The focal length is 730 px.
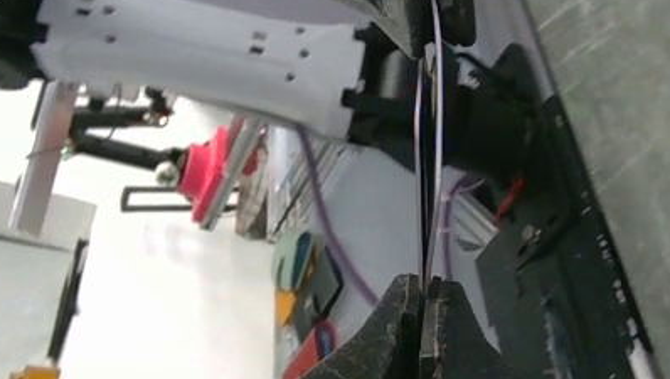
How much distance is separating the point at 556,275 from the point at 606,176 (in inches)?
2.94

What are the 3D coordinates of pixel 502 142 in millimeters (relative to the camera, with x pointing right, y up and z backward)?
(123, 35, -524)

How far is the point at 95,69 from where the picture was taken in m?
0.48

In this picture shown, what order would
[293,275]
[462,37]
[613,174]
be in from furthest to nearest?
[293,275], [613,174], [462,37]

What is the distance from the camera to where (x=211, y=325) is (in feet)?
10.28

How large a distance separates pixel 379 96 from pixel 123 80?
0.529 ft

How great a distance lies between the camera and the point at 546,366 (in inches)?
17.81

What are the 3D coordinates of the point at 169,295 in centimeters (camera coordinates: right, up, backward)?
(-66.5, -44.0, -316.4)

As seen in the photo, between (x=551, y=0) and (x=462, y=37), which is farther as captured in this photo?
(x=551, y=0)

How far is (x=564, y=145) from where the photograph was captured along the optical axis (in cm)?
50.6

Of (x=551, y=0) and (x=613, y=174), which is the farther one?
(x=551, y=0)

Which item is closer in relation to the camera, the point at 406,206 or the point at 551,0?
the point at 551,0

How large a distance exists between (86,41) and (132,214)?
2.94 m

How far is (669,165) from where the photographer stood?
0.41 m

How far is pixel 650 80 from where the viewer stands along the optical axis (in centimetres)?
44.0

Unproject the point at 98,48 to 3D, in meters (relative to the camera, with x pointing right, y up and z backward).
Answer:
(-0.140, 0.085, -0.473)

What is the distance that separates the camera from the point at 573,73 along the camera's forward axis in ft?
1.72

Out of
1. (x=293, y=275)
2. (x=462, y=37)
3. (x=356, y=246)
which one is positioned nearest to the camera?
(x=462, y=37)

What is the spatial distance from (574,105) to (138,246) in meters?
2.92

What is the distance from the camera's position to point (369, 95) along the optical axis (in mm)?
480

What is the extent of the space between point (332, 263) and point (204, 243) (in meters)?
2.56

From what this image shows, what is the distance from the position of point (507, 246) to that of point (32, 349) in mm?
2998

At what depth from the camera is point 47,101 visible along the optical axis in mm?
1040
